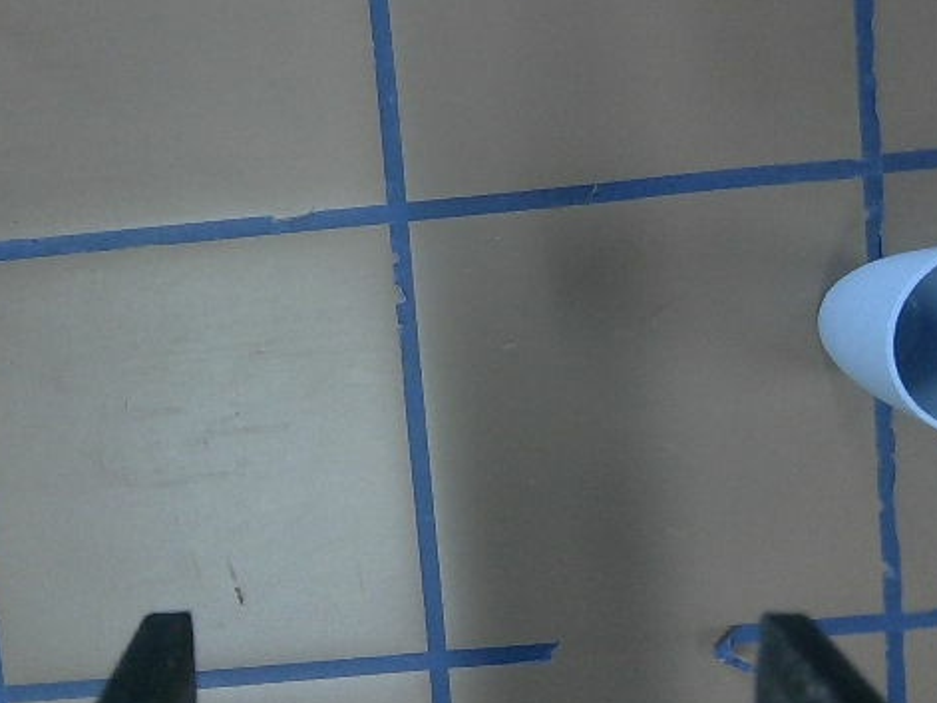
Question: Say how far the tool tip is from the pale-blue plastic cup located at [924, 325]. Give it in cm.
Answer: Approx. 39.3cm.

